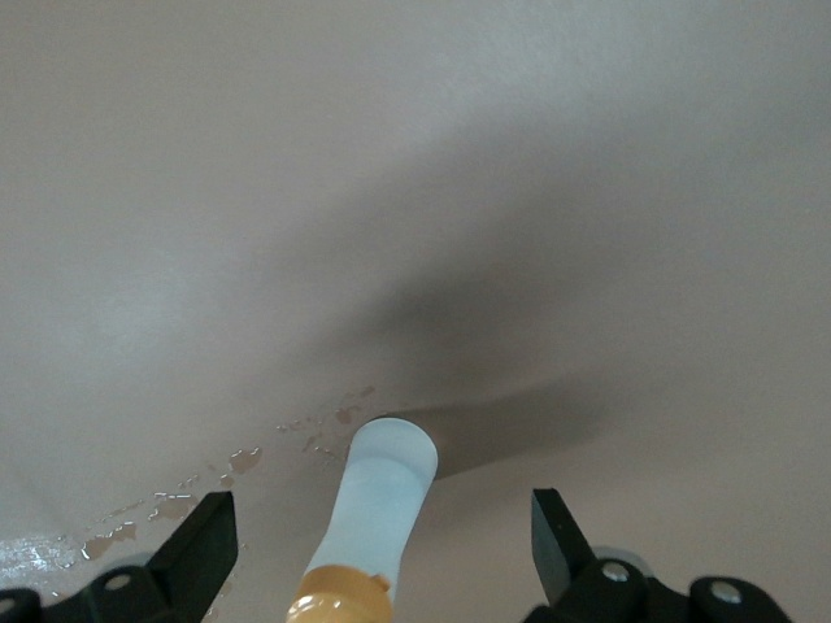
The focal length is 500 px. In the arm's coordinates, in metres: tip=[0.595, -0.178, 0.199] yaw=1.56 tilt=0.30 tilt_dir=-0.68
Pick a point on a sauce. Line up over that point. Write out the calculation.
Sauce: pixel (384, 488)
Spot straight below the gripper: (455, 299)
Gap right in the picture ≈ -0.036 m
Gap up in the picture ≈ -0.109 m
Picture right, in the arm's axes = (cos(yaw), sin(yaw)) = (cos(1.56), sin(1.56)) = (0.011, 1.000)
Picture up, in the arm's axes = (-sin(yaw), cos(yaw)) = (-1.000, 0.011)
Move = gap right × picture right + gap up × picture up = -0.036 × (0.011, 1.000) + (-0.109) × (-1.000, 0.011) = (0.109, -0.037) m
Goal = tip + move = (0.595, -0.178) + (0.109, -0.037) = (0.704, -0.215) m
Length of the move = √(0.109² + (-0.037)²) = 0.115 m
Lined up before the move (within 0.02 m)? 0.115 ≥ 0.02, so no
